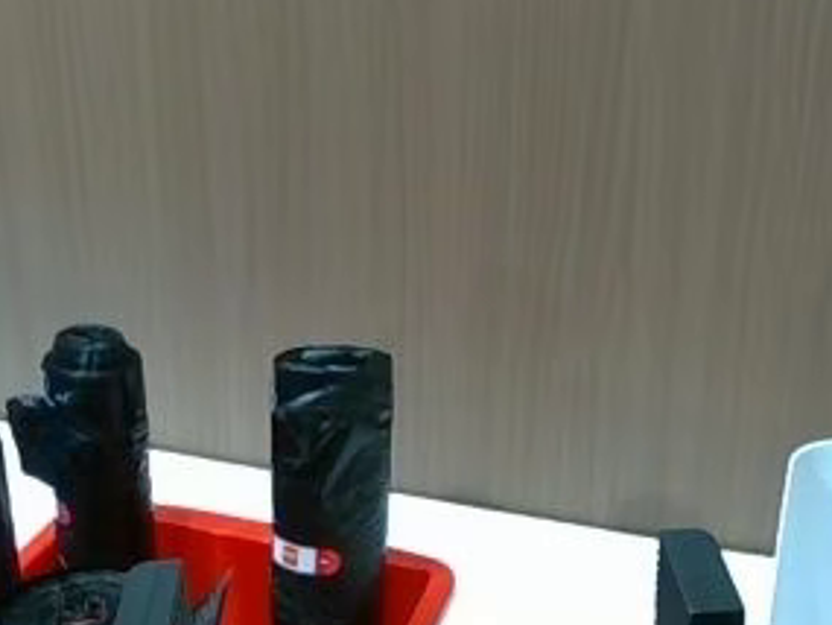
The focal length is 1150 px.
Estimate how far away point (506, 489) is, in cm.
63.3
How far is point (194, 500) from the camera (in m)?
0.645
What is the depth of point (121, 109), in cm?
63.5
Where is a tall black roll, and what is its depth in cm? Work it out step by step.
Pixel: (328, 386)
Endpoints: (276, 552), (381, 556)
Size in pixels = √((381 − 276)² + (556 − 552)²) = 105 px
Physical size ≈ 4.0 cm
Depth = focal length × physical size / size in pixels = 1150 × 4.0 / 105 = 43.8 cm
